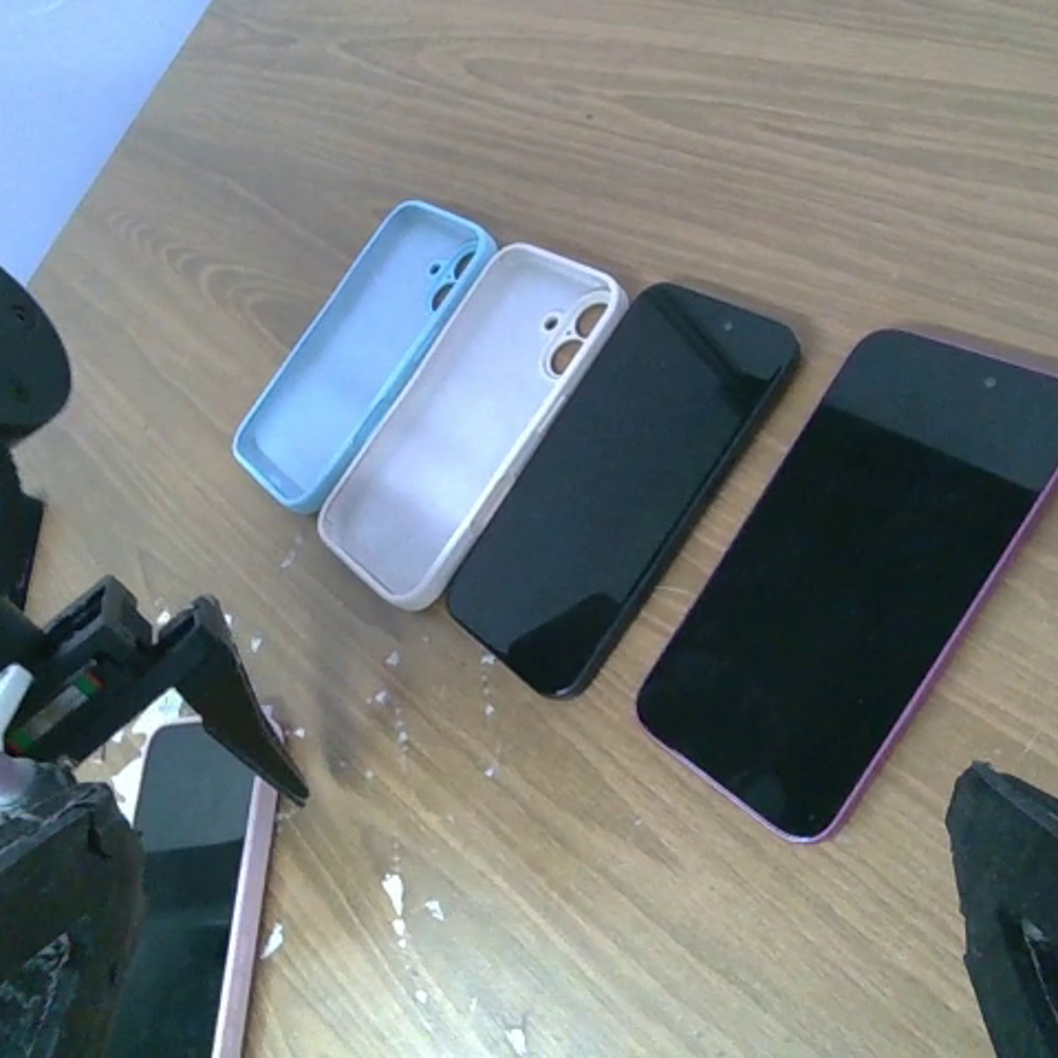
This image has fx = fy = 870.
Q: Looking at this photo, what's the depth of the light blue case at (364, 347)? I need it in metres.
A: 0.404 m
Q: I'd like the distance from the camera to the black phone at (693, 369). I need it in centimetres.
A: 29.8 cm
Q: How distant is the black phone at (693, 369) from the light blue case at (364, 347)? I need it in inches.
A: 6.9 in
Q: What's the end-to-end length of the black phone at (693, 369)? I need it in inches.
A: 5.7 in
